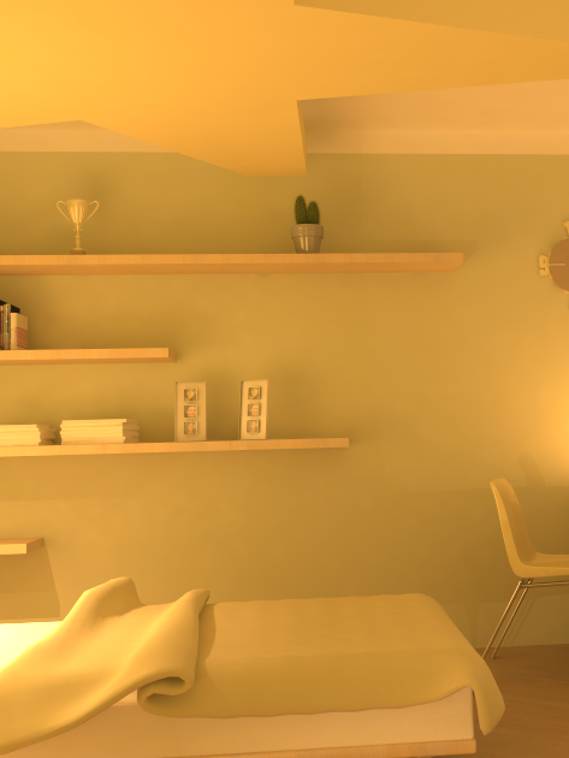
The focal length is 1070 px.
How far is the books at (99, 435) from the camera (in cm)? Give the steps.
Endpoints: (60, 436), (138, 435)
True size ≈ 33.7 cm
Size in pixels = √((138 - 60)² + (436 - 435)²) = 78 px
Depth = focal length · true size / size in pixels = 1070 · 33.7 / 78 = 462.3 cm
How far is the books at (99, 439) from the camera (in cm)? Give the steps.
Endpoints: (60, 440), (139, 440)
True size ≈ 33.9 cm
Size in pixels = 139 - 60 = 79 px
Depth = focal length · true size / size in pixels = 1070 · 33.9 / 79 = 459.2 cm
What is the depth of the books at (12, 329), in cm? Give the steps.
Endpoints: (13, 305), (13, 349)
True size ≈ 19.1 cm
Size in pixels = 349 - 305 = 44 px
Depth = focal length · true size / size in pixels = 1070 · 19.1 / 44 = 464.5 cm
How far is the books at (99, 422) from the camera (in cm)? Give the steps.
Endpoints: (61, 423), (135, 420)
True size ≈ 32.0 cm
Size in pixels = √((135 - 61)² + (423 - 420)²) = 74 px
Depth = focal length · true size / size in pixels = 1070 · 32.0 / 74 = 462.7 cm
